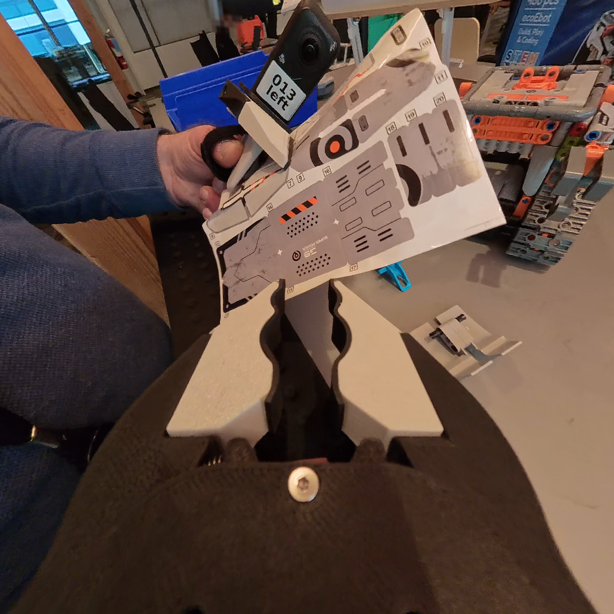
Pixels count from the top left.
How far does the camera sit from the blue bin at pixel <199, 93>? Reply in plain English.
Approximately 17.2 in.
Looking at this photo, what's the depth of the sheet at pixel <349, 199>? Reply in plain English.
Maybe 5.5 in.
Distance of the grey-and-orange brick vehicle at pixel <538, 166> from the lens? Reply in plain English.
Estimated at 8.1 in.
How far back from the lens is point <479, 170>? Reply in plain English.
The depth is 4.4 in.
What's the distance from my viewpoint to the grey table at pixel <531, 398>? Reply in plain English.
The grey table at pixel <531, 398> sits about 6.8 in away.
